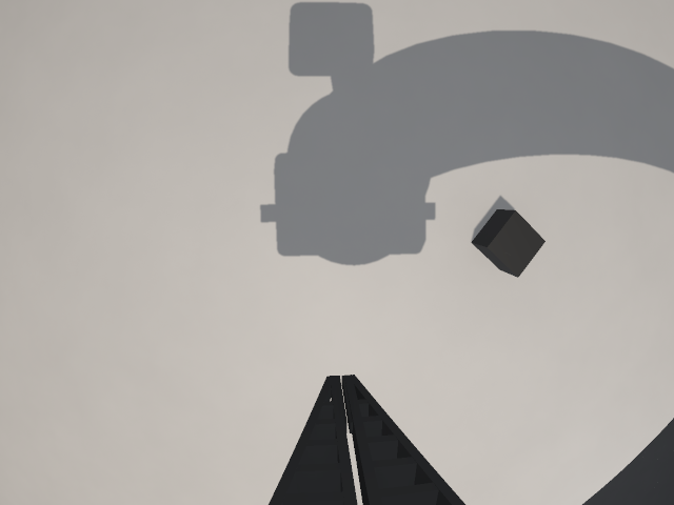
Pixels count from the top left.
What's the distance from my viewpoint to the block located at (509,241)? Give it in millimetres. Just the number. 233
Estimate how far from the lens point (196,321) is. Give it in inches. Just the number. 10.5
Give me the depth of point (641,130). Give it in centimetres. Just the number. 25.4
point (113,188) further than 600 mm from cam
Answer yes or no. no
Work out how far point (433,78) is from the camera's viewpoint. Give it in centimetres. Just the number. 24.9
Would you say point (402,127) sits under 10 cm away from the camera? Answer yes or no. no
